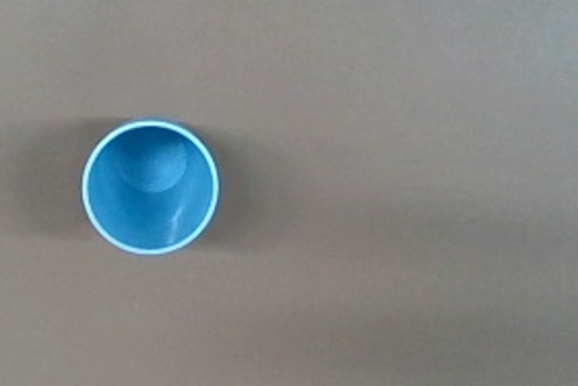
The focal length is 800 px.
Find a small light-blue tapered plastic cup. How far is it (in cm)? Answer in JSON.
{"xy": [147, 176], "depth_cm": 56.2}
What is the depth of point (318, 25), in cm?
54.3
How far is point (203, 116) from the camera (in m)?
0.556
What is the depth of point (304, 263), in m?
0.580
